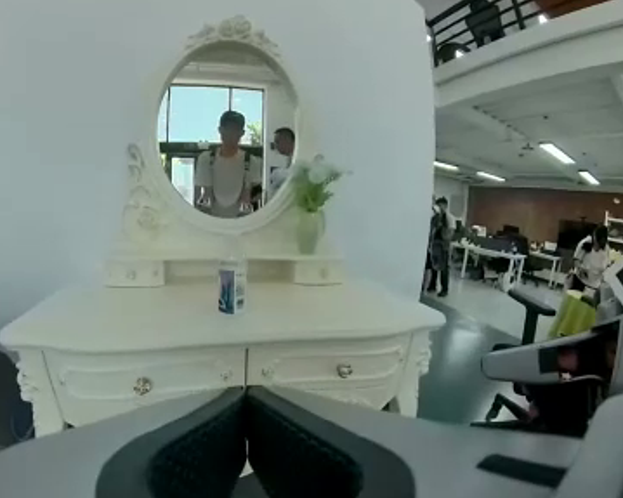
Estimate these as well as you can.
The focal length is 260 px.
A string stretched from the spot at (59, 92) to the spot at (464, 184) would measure 679.7 centimetres.
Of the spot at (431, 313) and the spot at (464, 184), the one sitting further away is the spot at (464, 184).
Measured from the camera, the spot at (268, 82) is 81.3 centimetres away.
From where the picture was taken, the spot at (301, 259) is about 78.5 centimetres away.
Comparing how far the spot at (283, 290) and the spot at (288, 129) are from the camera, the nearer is the spot at (283, 290).
